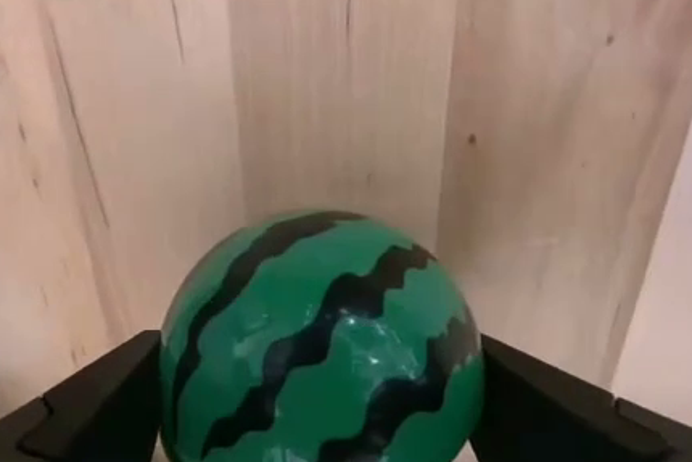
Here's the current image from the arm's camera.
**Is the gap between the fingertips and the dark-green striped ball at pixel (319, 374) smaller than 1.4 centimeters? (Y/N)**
N

